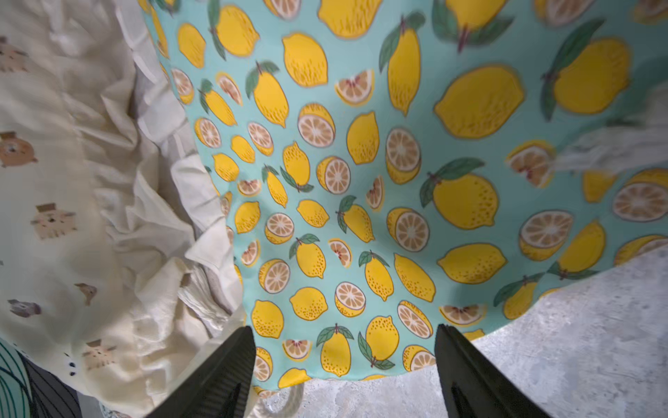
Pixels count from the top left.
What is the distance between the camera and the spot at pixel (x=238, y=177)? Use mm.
172 millimetres
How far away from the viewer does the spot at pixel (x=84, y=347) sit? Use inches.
8.6 inches
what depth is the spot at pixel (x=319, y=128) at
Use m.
0.126 metres
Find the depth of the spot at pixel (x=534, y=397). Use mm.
128 millimetres
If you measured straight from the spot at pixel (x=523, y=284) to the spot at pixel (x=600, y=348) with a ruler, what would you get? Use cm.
5.5 centimetres
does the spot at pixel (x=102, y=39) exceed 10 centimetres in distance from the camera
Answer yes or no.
yes
